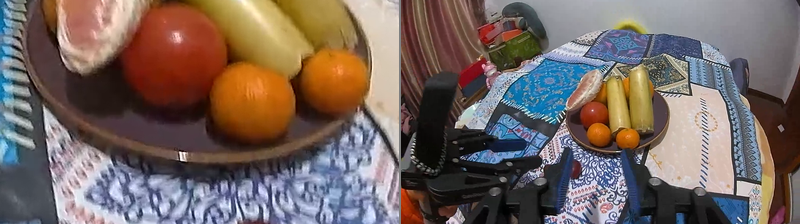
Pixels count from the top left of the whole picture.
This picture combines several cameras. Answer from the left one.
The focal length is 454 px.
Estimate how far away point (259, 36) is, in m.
0.20
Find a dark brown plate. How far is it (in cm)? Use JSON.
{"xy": [108, 125], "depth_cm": 20.0}
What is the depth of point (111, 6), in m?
0.18
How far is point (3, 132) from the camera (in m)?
0.20
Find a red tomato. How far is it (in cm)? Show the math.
Location: (174, 55)
Edge pixels: (146, 104), (202, 14)
Size in pixels = √((202 − 146)² + (104 − 14)²) = 106 px
Physical size ≈ 4.8 cm
Depth = focal length × physical size ÷ size in pixels = 454 × 4.8 ÷ 106 = 20.6 cm
